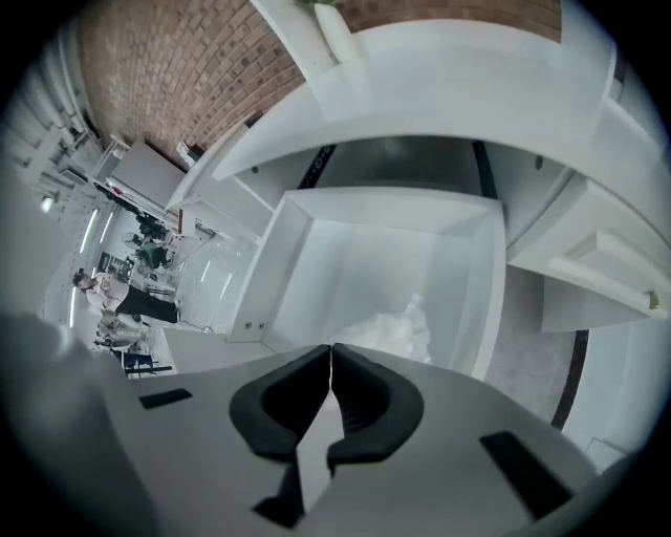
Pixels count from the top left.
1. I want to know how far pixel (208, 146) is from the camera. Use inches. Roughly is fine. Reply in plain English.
From the lens, pixel (208, 146) is about 36 inches away.
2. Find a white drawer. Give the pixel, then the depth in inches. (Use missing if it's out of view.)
(315, 262), 12 inches
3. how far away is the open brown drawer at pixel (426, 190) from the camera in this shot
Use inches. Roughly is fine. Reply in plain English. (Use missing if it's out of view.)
missing
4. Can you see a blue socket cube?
no
